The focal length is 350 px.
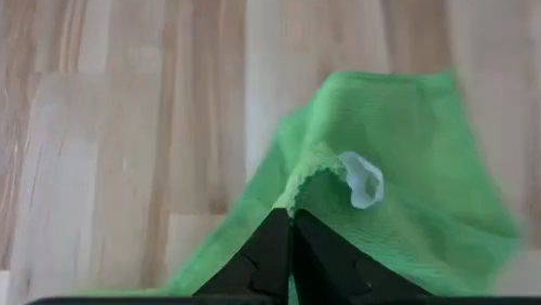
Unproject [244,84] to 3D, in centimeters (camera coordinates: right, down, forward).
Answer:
(-1.5, -3.9, 20.6)

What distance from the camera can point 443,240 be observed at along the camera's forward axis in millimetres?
185

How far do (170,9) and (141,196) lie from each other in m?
0.115

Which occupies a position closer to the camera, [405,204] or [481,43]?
[405,204]

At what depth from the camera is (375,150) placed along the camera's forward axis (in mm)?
195

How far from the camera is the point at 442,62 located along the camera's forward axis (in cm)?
21.2

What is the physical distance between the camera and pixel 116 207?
0.189 m

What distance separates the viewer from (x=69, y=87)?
0.665 feet

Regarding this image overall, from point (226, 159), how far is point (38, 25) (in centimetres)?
14.3

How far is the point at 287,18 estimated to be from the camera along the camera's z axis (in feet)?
0.708

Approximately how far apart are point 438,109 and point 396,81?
0.096ft

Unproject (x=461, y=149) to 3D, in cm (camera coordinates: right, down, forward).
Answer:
(10.8, -0.1, 20.0)

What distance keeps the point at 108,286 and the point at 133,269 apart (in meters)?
0.015

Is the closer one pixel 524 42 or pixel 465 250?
pixel 465 250

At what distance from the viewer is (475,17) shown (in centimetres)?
21.9

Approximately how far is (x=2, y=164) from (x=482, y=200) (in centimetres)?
26.8

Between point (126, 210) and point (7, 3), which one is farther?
point (7, 3)

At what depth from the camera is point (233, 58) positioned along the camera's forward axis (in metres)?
0.209

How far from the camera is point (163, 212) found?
0.189 meters

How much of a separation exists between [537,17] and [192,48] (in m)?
0.212

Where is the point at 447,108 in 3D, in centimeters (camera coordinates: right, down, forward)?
(10.3, -2.5, 20.6)
